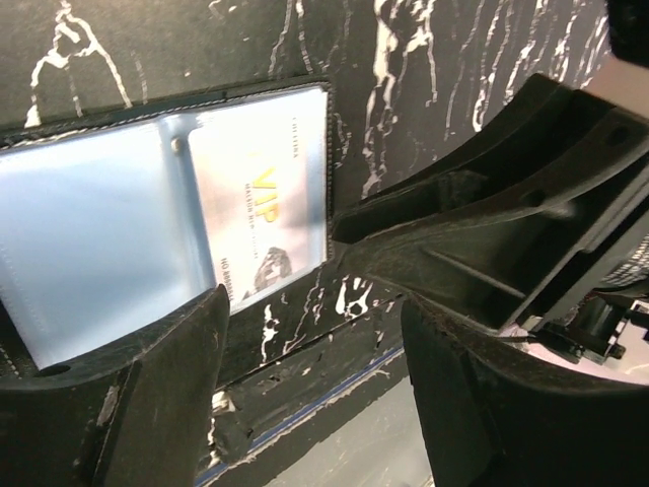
I need the actual distance from the surface at (415, 203) to the surface at (212, 161), not the on-screen one.
A. 56 millimetres
B. 161 millimetres
C. 95 millimetres
C
farther from camera: the surface at (319, 350) than the surface at (212, 161)?
A. Yes
B. No
A
distance from camera to the surface at (415, 203)?
A. 189 millimetres
B. 93 millimetres
A
Which of these two is further from the camera: the surface at (75, 202), the surface at (104, 445)?
A. the surface at (75, 202)
B. the surface at (104, 445)
A
